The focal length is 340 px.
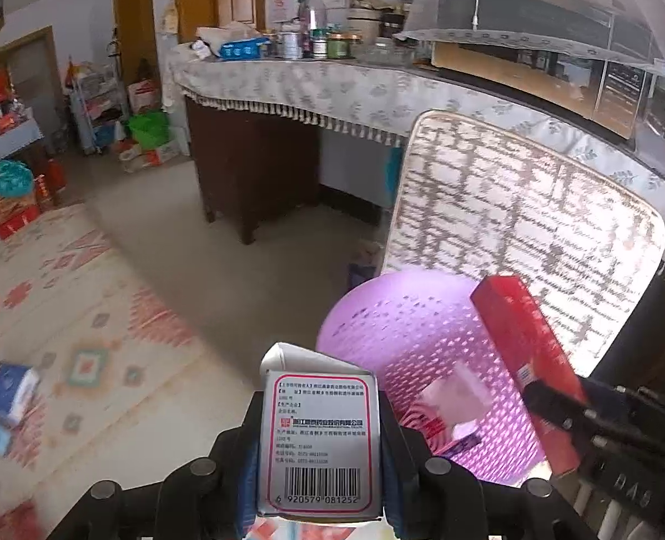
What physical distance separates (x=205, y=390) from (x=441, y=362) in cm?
26.4

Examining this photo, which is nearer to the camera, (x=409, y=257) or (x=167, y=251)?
(x=409, y=257)

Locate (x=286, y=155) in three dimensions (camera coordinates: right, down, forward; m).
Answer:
(-0.215, -0.557, 1.572)

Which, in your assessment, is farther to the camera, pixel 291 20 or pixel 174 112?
pixel 174 112

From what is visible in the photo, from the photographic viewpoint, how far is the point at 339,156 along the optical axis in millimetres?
1695

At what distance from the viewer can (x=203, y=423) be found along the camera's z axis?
0.702 feet

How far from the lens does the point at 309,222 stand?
1811 millimetres

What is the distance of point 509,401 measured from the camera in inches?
11.71

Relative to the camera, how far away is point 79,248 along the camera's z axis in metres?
0.380

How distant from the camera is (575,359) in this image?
0.414 m

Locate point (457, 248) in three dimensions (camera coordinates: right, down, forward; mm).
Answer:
(189, -35, 496)

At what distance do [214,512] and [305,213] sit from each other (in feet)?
6.094

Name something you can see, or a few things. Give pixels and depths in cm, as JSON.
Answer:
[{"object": "white medicine box", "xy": [321, 443], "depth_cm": 8.5}]

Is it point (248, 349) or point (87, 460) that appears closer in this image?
point (87, 460)

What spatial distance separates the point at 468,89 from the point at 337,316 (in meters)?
0.642

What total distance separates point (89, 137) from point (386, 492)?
4.110m

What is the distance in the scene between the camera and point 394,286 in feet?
1.056

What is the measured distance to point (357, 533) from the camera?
0.525 feet
